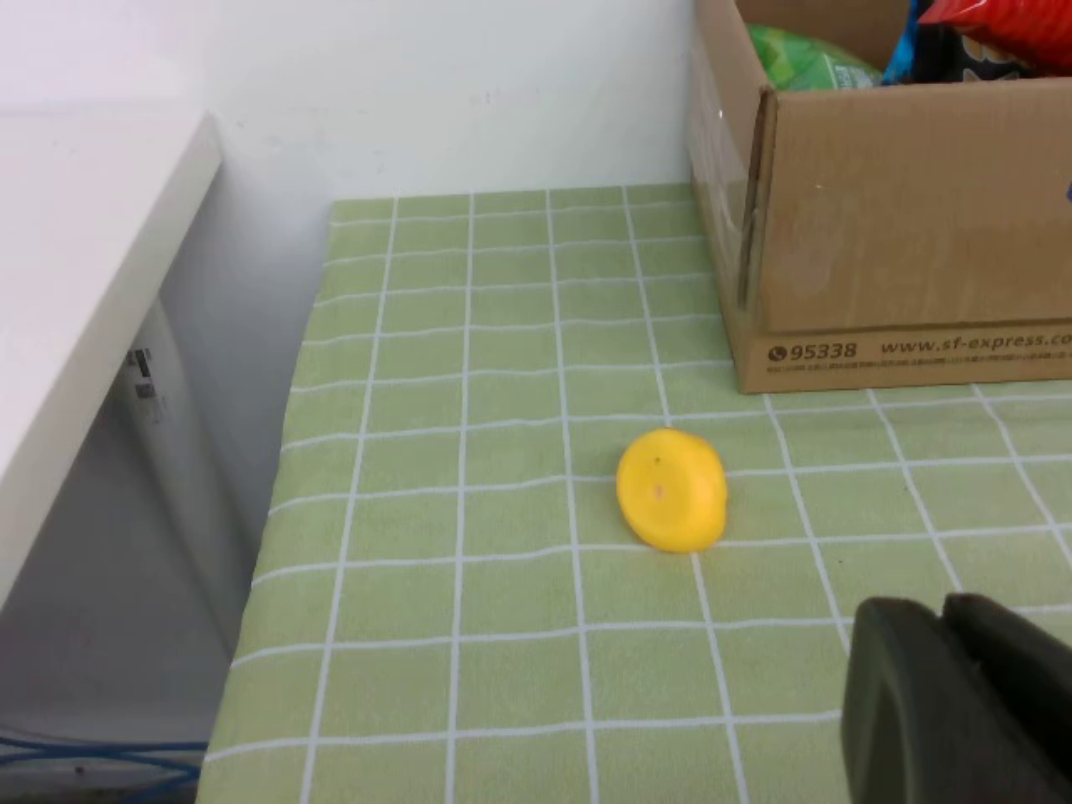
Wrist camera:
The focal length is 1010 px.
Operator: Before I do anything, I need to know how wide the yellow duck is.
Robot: 4.1 cm.
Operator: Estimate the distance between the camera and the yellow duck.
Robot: 36.8 cm.
